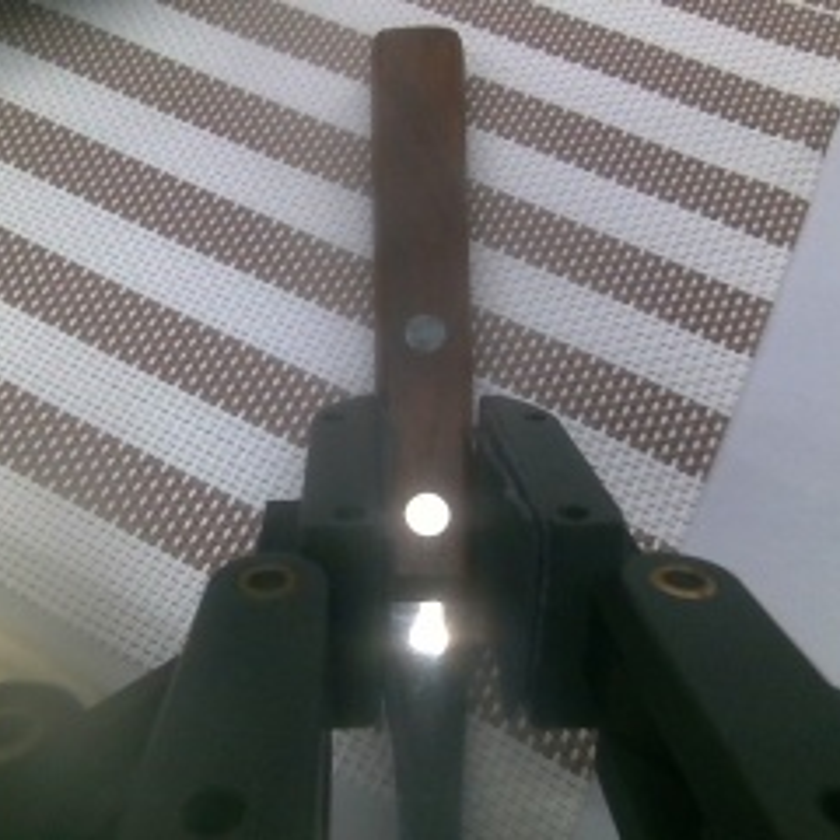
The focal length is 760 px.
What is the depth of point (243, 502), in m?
0.110
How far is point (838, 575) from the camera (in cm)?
10.7
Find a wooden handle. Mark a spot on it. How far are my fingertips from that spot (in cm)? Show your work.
Where the fingertips would meet: at (419, 477), depth ≈ 11.2 cm
Wooden handle: at (425, 344), depth ≈ 9.5 cm
Ahead = object depth - fingertip depth = 9.5 - 11.2 = -1.7 cm
Right of the fingertips ≈ -0.1 cm
Down from the fingertips ≈ -1.8 cm
Straight-line distance = √(ahead² + right² + down²) = √((-1.7)² + (-0.1)² + (-1.8)²) = 2.5 cm
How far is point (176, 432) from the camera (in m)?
0.114
